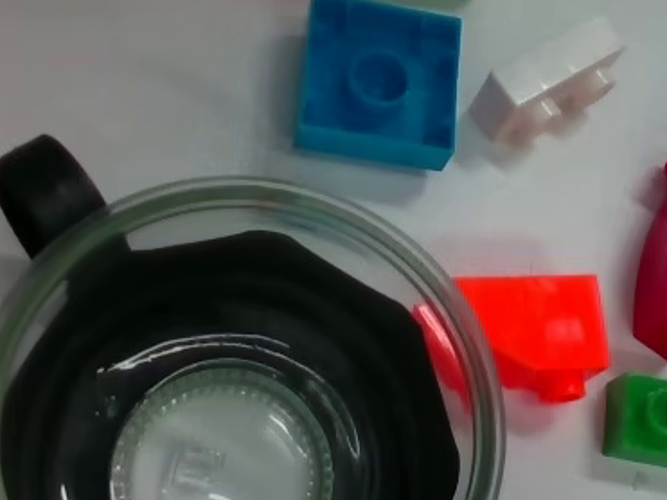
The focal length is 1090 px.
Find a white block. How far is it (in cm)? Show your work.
Position in the image: (522, 98)
Endpoints: (479, 125), (619, 42)
Span in pixels = sqrt((619 - 479)^2 + (125 - 42)^2) = 163 px
Actual span ≈ 3.5 cm
Distance = focal length * actual span / span in pixels = 1090 * 3.5 / 163 = 23.4 cm
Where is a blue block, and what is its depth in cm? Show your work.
Position in the image: (382, 62)
Endpoints: (370, 158), (393, 5)
Span in pixels = sqrt((393 - 370)^2 + (158 - 5)^2) = 155 px
Actual span ≈ 3.3 cm
Distance = focal length * actual span / span in pixels = 1090 * 3.3 / 155 = 23.2 cm
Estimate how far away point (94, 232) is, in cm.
17.8
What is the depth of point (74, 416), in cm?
18.4
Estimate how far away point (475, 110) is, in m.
0.237
